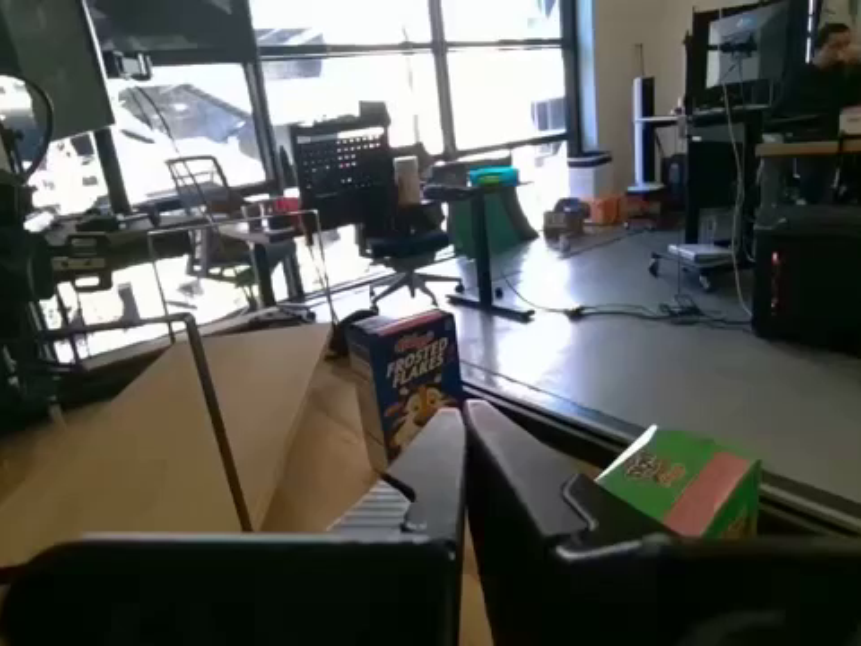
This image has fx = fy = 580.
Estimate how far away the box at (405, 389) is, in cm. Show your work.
Physical size ≈ 7.7 cm
Edges: (358, 396), (459, 383)
Apparent size = sqrt((459 - 358)^2 + (396 - 383)^2) = 102 px
Depth = focal length * physical size / apparent size = 580 * 7.7 / 102 = 43.8 cm
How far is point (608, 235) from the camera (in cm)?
484.7
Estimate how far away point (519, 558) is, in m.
0.07
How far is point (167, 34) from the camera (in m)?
3.31
